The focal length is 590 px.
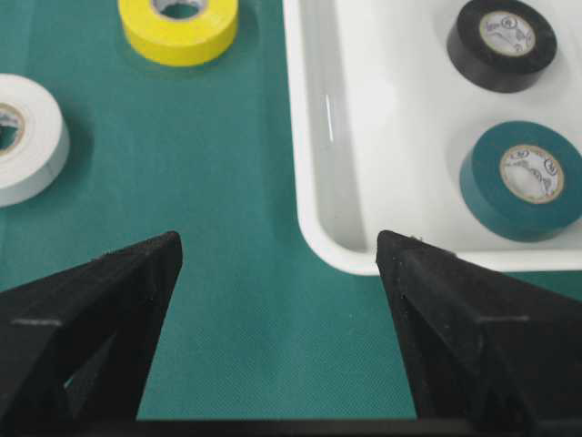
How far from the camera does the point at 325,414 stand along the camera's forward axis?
0.930ft

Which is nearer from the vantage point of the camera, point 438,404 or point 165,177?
point 438,404

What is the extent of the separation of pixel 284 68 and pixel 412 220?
0.127 meters

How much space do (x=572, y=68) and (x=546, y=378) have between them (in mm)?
374

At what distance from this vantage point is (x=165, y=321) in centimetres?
29.6

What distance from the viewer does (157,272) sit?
0.135 meters

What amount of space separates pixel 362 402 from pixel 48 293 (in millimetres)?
213

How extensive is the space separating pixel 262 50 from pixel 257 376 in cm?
20.7

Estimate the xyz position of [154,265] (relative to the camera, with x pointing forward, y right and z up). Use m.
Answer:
(0.133, -0.030, -0.008)

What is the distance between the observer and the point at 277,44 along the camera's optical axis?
0.381m

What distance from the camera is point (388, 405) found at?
0.287 metres

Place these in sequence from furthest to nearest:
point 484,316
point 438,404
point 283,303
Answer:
1. point 283,303
2. point 438,404
3. point 484,316

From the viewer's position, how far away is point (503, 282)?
0.107 m

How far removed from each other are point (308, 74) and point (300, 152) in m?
0.057

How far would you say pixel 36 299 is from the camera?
0.326 ft

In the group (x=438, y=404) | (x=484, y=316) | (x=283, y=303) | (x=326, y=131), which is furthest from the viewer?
(x=326, y=131)

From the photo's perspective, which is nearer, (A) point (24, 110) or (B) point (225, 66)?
(A) point (24, 110)

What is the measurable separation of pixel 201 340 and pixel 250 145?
4.68 inches

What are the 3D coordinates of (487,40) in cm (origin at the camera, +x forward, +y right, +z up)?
(37.2, 12.7, 11.8)

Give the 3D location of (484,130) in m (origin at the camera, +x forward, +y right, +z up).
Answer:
(0.365, 0.122, 0.060)

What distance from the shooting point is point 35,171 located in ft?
1.009

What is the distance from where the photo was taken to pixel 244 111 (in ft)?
1.168

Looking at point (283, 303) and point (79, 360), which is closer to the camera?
point (79, 360)
